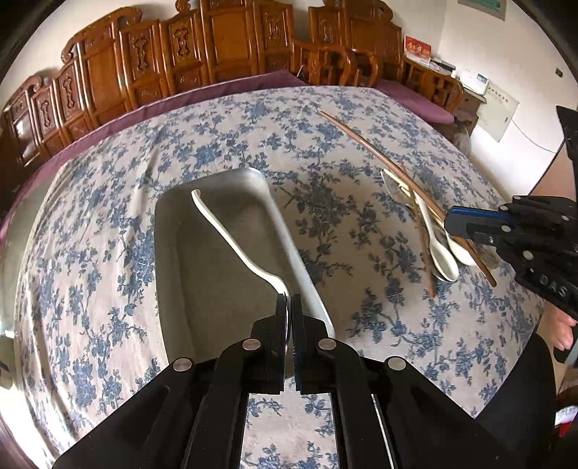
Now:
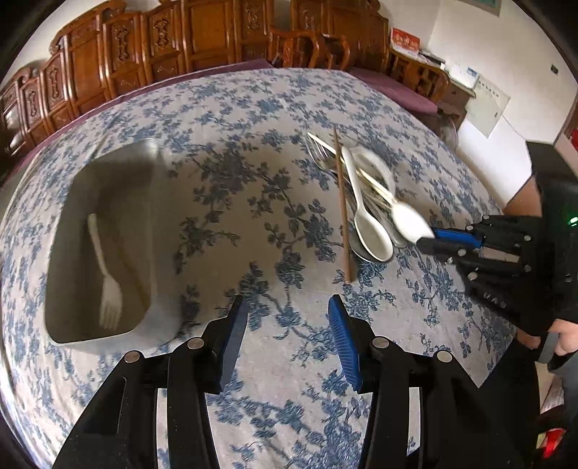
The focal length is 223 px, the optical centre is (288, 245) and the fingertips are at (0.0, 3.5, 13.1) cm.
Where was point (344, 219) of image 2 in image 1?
[425, 248]
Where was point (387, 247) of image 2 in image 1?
[454, 269]
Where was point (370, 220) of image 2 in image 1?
[440, 249]
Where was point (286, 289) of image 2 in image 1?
[394, 308]
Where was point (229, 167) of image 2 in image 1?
[322, 200]
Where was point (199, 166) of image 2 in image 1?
[291, 197]
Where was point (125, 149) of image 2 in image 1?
[216, 176]
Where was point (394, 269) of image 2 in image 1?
[457, 285]
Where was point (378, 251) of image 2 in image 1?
[448, 274]
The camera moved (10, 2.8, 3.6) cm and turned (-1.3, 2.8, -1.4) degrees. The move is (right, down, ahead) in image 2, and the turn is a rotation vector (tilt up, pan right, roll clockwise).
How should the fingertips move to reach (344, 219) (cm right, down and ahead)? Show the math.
In image 1: (425, 248)
Lens distortion: too large to triangulate
Estimated depth ≈ 21.4 cm
Right of the camera ≈ 5.6 cm
Down from the camera ≈ -2.6 cm
Offset = (right, down, depth) - fingertips = (5.6, -2.6, 21.4) - (0.0, 3.5, 13.1) = (5.6, -6.1, 8.3) cm
Would the fingertips close on that exact spot? no
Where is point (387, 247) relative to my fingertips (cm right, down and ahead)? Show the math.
In image 1: (454, 269)
Lens distortion: too large to triangulate
Estimated depth ≈ 18.8 cm
Right of the camera ≈ 8.9 cm
Down from the camera ≈ 0.2 cm
Offset = (right, down, depth) - fingertips = (8.9, 0.2, 18.8) - (0.0, 3.5, 13.1) = (8.9, -3.3, 5.7) cm
Would the fingertips close on that exact spot? no
